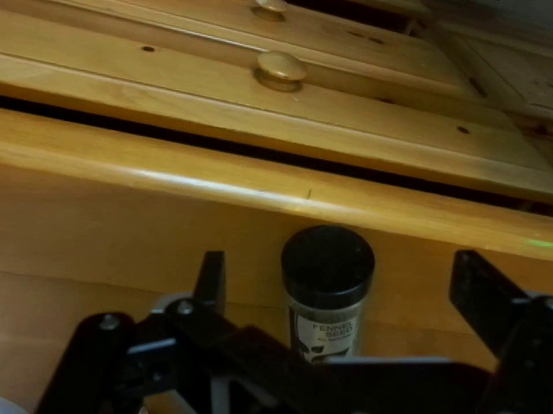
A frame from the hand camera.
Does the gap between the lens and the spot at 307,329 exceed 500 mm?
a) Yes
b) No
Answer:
b
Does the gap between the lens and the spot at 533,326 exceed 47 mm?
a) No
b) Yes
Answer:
b
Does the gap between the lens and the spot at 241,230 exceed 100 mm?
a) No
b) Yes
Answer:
b
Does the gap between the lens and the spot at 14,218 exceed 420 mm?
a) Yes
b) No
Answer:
b
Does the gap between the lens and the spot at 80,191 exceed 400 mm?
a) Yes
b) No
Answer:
b
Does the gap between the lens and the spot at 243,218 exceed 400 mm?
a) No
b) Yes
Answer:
a
